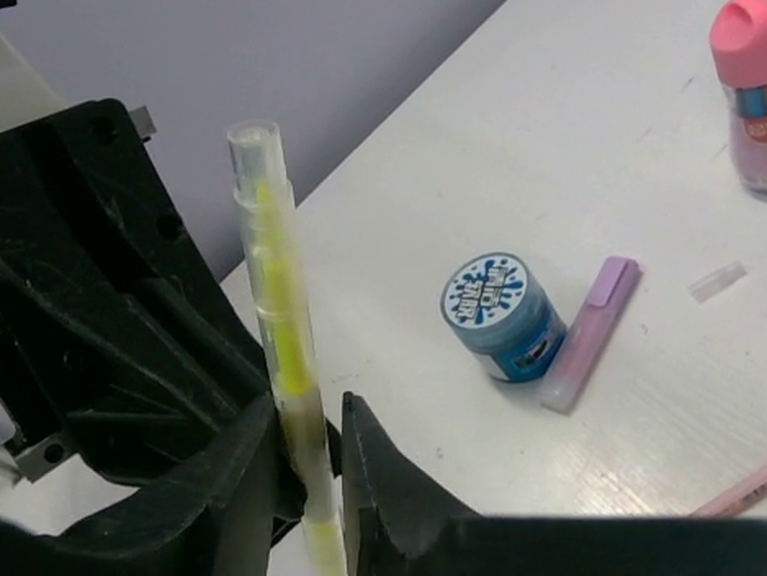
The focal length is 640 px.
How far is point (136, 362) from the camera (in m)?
0.156
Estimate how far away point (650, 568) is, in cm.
3.2
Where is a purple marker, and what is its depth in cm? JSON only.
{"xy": [615, 283], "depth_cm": 42.8}
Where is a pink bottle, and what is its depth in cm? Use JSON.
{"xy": [756, 33], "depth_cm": 33.0}
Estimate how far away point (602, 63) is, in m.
0.579
